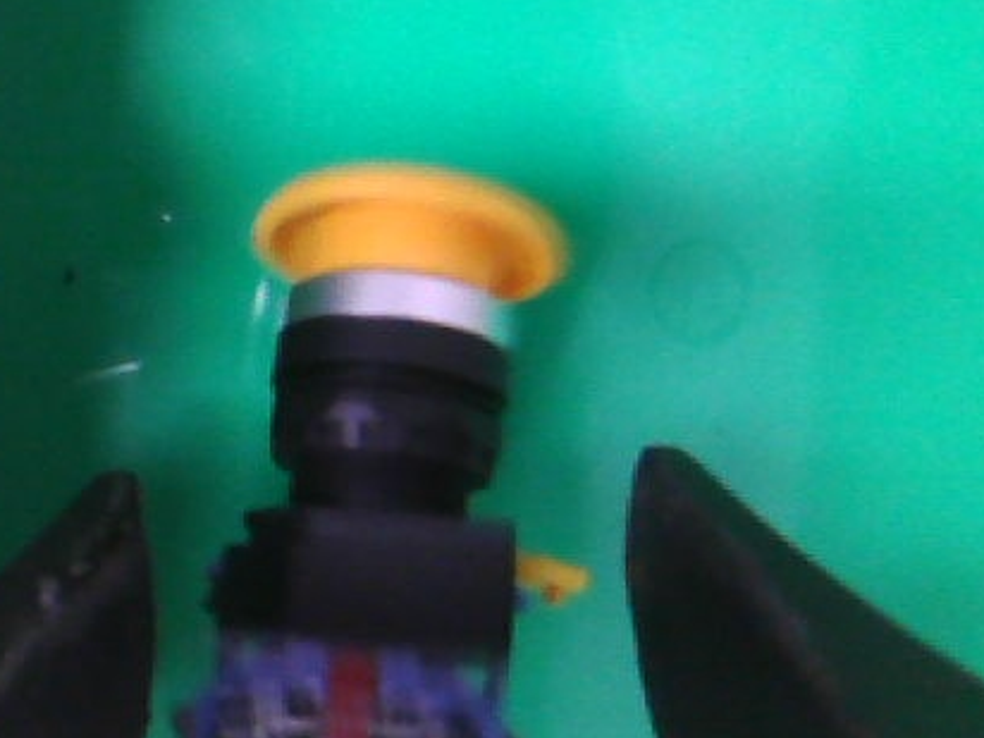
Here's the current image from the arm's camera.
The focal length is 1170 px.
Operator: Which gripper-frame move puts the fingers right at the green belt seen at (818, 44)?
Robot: 7 cm right, then 3 cm up, then 9 cm forward
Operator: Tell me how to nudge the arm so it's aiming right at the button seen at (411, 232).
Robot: 0 cm right, then 3 cm up
